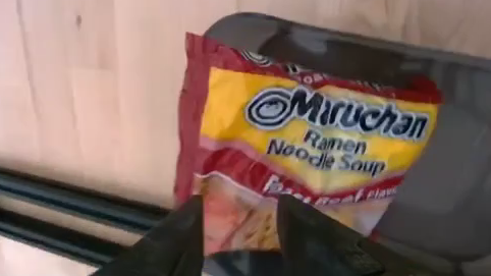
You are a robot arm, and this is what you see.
Operator: Would going 0.02 m forward take the gripper's fingertips beyond the red-yellow packet near (x=306, y=160)? (yes/no)
Robot: no
Operator: State which way the grey bin near (x=484, y=160) must move sideways for it to be horizontally centred in the photo.
Robot: left
Operator: Which horizontal direction in the frame leads the red-yellow packet near (x=306, y=160) to the grey bin near (x=484, y=160)?
Robot: right
